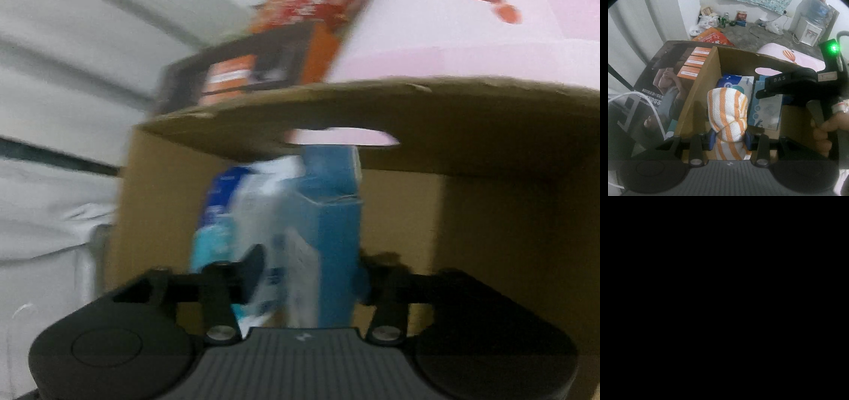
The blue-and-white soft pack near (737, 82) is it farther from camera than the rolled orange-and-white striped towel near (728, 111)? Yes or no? Yes.
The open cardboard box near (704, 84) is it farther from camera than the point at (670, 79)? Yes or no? No.
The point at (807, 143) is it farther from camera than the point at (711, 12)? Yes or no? No.
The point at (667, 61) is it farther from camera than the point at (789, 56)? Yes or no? Yes.
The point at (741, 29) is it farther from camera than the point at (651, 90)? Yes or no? Yes.
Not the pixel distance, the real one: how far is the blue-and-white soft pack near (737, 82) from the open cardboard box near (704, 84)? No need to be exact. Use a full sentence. The estimated distance from the open cardboard box near (704, 84) to the blue-and-white soft pack near (737, 82) is 87 millimetres.
